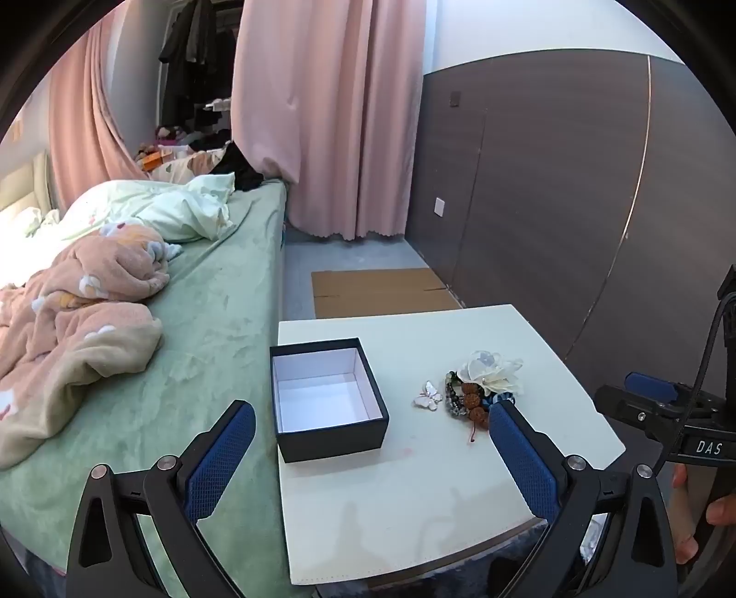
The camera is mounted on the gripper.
Tell me how far it is between the white table at pixel (414, 506) and the dark wardrobe wall at pixel (575, 184).
Options: 0.548m | 2.148m | 0.864m | 1.363m
0.864m
Tell me how far it is between the point at (396, 428) and the silver butterfly brooch at pixel (428, 396).
Options: 0.061m | 0.088m
0.061m
Tell me how far it is between the open black box at pixel (328, 398) and the bed at pixel (207, 313).
Options: 0.273m | 0.088m | 0.128m | 0.187m
0.273m
Tell me how far it is between the point at (394, 144) and the white fabric flower at pixel (490, 370).
Options: 3.206m | 1.518m | 2.206m
1.518m
Tell me how far it is between the point at (320, 363) and the point at (323, 254).
Options: 2.018m | 1.378m | 0.941m
1.378m
Tell me how far it is between the point at (182, 289) and the point at (248, 303).
Options: 0.165m | 0.106m
0.165m
